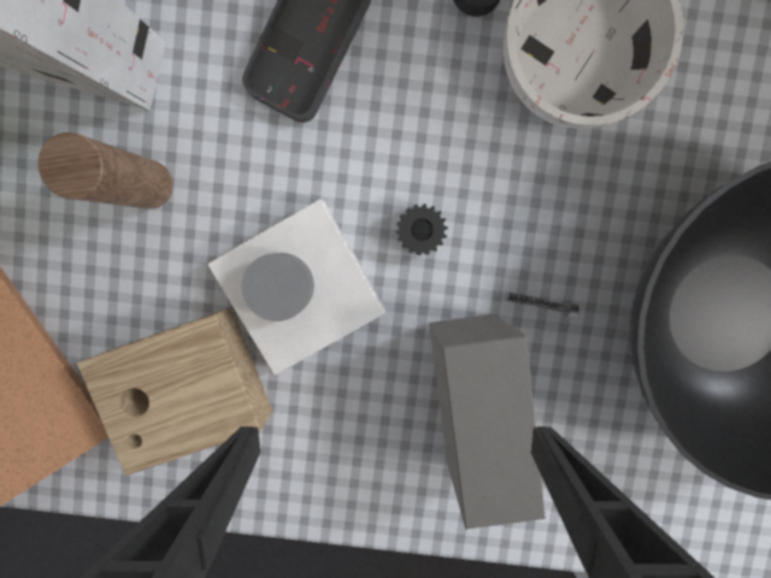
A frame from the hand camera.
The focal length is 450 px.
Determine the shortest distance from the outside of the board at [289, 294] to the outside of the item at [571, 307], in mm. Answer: 77
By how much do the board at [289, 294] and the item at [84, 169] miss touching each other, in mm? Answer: 49
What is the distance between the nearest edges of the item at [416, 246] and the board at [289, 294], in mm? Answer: 29
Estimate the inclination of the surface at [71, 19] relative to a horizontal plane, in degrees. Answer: 90
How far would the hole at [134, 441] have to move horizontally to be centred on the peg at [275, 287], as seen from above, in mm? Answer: 128
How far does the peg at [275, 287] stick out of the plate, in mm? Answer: 15
